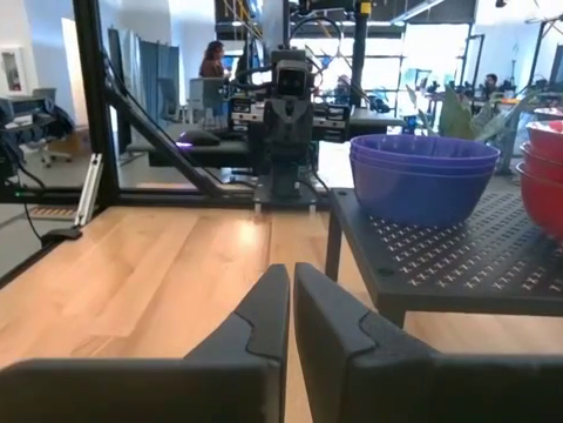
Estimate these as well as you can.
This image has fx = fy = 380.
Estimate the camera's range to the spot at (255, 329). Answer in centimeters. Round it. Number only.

7

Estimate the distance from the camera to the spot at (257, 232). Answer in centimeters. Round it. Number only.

65

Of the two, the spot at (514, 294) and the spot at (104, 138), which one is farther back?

spot at (104, 138)

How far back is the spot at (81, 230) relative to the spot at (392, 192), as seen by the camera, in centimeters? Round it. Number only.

32

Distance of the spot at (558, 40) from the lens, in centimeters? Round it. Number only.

402

